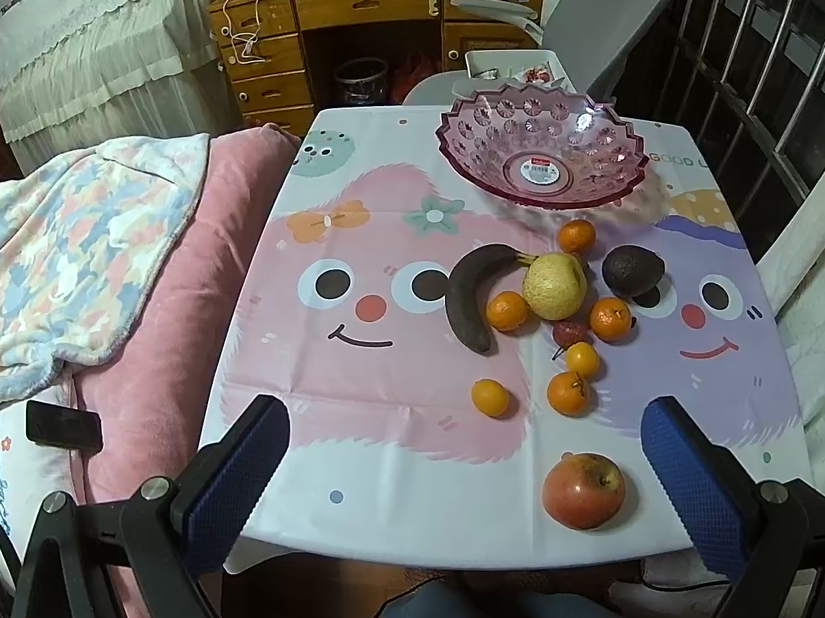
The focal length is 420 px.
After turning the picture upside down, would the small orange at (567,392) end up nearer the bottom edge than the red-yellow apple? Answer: yes
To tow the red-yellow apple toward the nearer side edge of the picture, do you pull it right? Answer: yes
